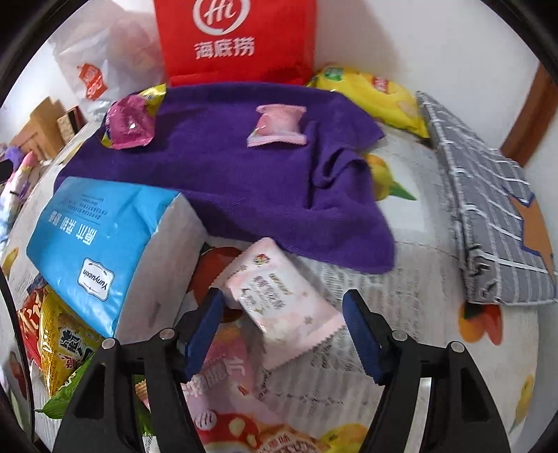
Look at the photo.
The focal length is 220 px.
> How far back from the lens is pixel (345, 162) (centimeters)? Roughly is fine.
The camera is 14 cm from pixel (345, 162).
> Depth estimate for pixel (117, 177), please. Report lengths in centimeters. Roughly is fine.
Close to 18 cm.
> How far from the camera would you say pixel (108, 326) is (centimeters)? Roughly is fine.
7 cm from the camera.
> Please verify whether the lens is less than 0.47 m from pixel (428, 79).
yep
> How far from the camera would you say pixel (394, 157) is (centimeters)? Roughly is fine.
Roughly 21 cm from the viewpoint.
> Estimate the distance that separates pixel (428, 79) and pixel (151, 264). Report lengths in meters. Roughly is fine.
About 0.46 m.
